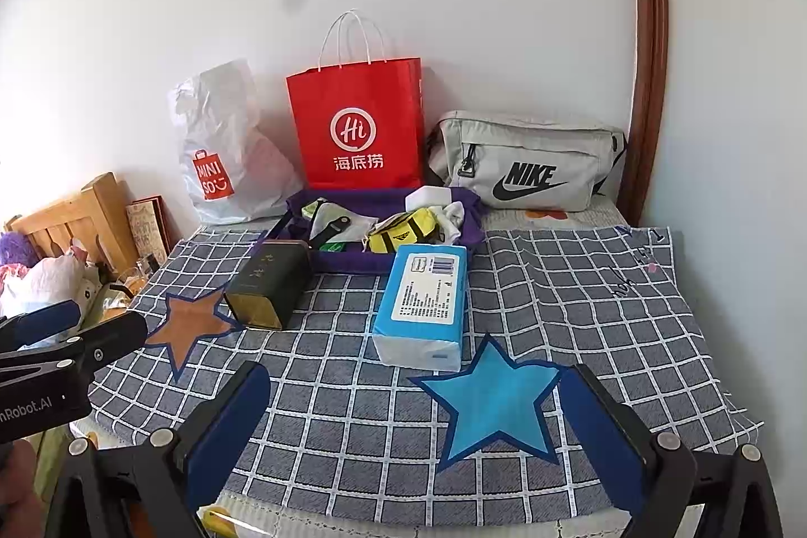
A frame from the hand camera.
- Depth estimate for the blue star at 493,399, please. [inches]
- The blue star at 493,399 is at a depth of 12.8 in.
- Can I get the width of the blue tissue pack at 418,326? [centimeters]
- For the blue tissue pack at 418,326, the width is 8.9 cm.
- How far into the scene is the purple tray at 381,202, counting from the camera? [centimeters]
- The purple tray at 381,202 lies at roughly 64.8 cm from the camera.
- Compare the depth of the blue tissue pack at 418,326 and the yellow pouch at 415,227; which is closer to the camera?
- Of the blue tissue pack at 418,326 and the yellow pouch at 415,227, the camera is closer to the blue tissue pack.
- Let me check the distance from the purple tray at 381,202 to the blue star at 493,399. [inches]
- Measured in 3D, the distance from the purple tray at 381,202 to the blue star at 493,399 is 17.2 in.
